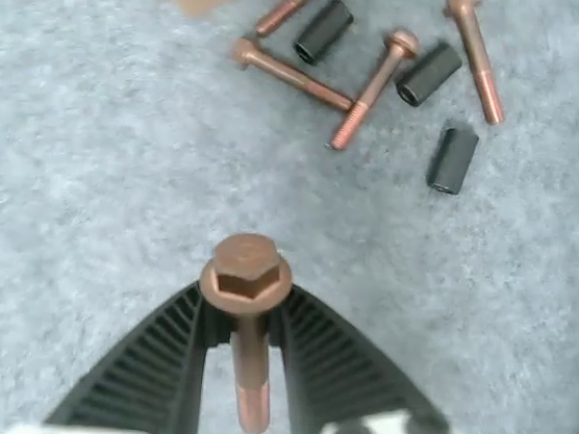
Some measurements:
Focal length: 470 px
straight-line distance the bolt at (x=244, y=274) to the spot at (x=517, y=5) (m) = 0.259
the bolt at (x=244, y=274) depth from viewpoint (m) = 0.103
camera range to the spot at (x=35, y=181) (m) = 0.283
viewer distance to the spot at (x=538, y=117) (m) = 0.275
